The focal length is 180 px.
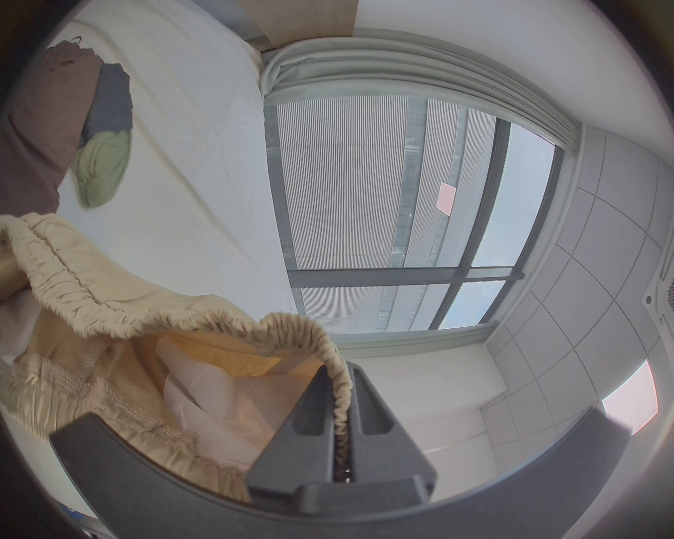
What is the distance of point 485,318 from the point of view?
2.06 meters

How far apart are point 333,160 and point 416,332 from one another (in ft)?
6.26

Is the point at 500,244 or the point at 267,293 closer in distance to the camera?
the point at 267,293

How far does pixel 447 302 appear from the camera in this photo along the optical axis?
5.901ft

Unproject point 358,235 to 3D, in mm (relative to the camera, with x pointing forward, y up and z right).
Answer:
(1395, 267, 172)

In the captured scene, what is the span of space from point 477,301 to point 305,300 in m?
2.03

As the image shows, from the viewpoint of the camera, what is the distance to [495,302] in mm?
1897

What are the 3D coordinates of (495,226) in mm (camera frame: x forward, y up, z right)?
(1337, 405, 1474)

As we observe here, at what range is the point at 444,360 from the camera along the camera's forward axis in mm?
2006

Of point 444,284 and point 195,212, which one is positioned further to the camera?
point 444,284

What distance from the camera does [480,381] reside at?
67.51 inches

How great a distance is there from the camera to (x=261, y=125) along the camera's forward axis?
0.77 meters

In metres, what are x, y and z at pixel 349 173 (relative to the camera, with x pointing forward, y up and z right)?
(1.100, 0.625, 0.082)

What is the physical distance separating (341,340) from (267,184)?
62.83 inches

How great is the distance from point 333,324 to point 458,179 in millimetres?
1734

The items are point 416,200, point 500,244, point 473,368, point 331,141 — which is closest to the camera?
point 331,141

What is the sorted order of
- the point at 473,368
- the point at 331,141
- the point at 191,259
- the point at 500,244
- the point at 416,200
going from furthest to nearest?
the point at 473,368, the point at 500,244, the point at 416,200, the point at 331,141, the point at 191,259

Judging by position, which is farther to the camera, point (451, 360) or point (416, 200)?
point (451, 360)

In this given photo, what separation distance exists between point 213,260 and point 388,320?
70.18 inches

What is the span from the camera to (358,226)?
1.34 meters

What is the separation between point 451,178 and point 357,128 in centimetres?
74.6

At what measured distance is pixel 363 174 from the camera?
110.2 centimetres

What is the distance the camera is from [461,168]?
3.411 feet
